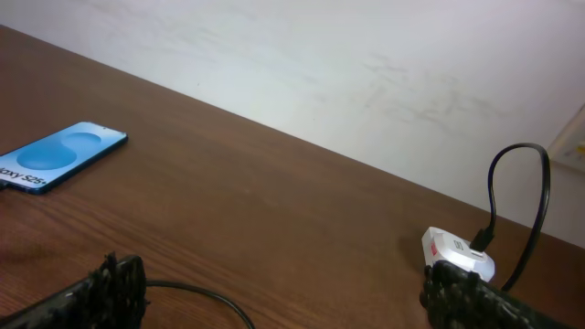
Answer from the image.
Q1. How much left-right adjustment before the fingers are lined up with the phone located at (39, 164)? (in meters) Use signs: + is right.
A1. -0.288

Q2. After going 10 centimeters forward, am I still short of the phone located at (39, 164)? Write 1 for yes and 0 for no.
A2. 1

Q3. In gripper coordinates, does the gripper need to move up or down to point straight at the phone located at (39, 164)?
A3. down

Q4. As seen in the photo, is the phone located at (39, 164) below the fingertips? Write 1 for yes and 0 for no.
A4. 0

